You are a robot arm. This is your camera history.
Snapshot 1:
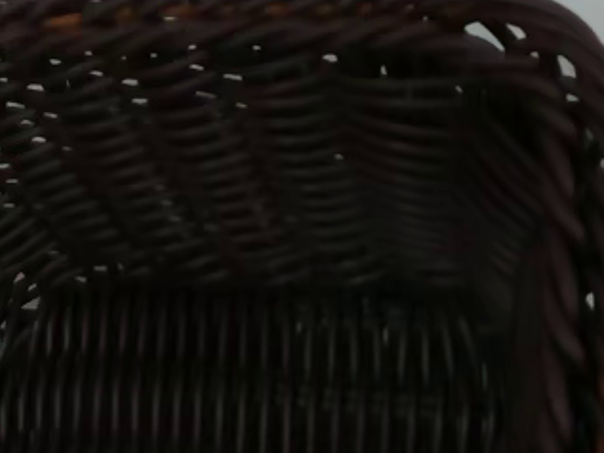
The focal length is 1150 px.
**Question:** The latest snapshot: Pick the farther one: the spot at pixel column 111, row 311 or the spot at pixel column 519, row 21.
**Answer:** That would be the spot at pixel column 111, row 311.

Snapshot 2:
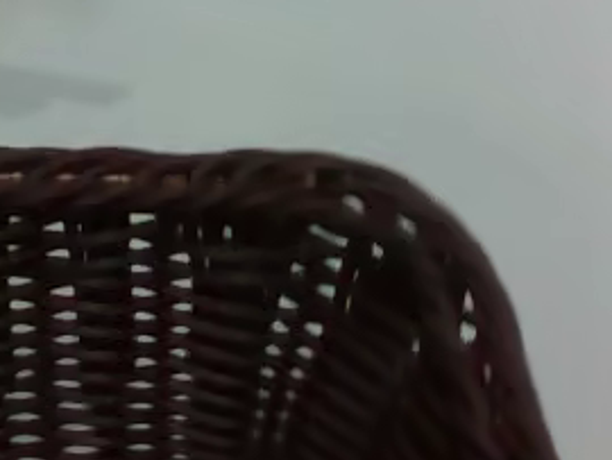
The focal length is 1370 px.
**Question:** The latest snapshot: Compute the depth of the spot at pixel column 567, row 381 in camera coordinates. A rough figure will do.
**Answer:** The spot at pixel column 567, row 381 sits about 37 cm away.

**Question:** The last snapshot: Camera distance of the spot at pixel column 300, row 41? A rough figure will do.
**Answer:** Roughly 46 cm from the viewpoint.

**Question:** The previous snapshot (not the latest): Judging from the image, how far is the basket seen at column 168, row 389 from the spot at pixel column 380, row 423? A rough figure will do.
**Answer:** Around 5 cm, point to point.

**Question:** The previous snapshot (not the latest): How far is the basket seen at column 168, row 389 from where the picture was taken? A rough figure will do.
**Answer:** 29 cm from the camera.

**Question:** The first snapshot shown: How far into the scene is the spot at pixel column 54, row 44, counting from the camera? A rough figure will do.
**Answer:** About 23 cm.

